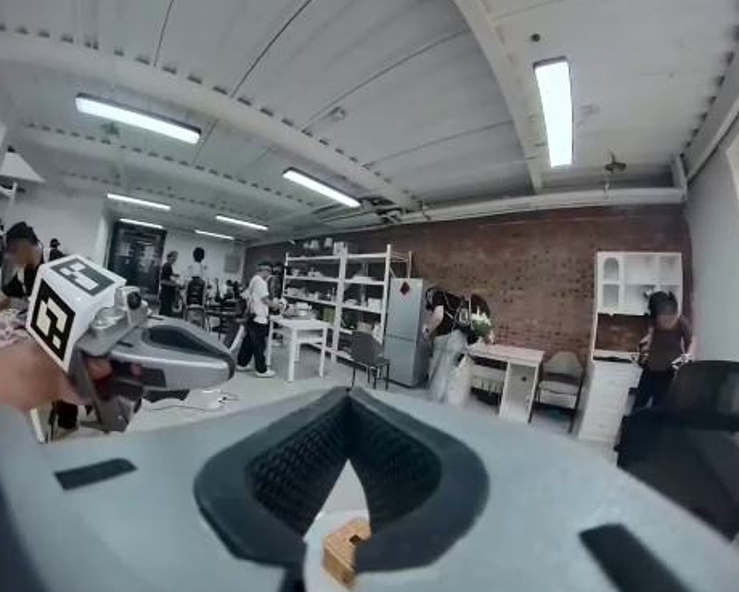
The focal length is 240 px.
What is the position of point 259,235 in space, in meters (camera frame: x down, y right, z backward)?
(-1.481, -2.761, -5.561)

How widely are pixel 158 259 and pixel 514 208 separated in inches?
306.36

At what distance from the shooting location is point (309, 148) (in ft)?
7.45

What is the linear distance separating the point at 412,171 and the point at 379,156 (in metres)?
0.53

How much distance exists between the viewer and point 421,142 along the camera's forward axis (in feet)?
7.48

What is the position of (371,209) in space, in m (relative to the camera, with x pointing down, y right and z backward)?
(-1.488, 0.055, -4.024)

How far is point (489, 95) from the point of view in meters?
1.46

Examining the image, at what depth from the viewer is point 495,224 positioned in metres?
3.19

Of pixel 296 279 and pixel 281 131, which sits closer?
pixel 281 131

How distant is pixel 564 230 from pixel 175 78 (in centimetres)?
444.9

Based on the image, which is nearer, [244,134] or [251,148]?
[244,134]

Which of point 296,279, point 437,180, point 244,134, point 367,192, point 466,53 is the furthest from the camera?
point 296,279

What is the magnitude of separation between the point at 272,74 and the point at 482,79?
5.390 ft

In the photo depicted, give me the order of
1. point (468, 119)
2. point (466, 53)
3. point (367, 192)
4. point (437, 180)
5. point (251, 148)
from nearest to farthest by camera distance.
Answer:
point (466, 53)
point (468, 119)
point (251, 148)
point (437, 180)
point (367, 192)

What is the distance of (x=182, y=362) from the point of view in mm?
175

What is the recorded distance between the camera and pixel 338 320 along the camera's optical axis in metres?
4.26

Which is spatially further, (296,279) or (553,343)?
(296,279)

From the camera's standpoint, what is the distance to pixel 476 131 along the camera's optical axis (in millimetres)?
1954

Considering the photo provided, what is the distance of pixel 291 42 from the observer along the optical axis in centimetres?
105.8

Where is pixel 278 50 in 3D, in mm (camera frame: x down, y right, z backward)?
(-1706, -611, -1116)

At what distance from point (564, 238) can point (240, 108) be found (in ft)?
12.93

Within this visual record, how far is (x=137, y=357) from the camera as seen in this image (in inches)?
6.07

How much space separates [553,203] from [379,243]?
2941mm
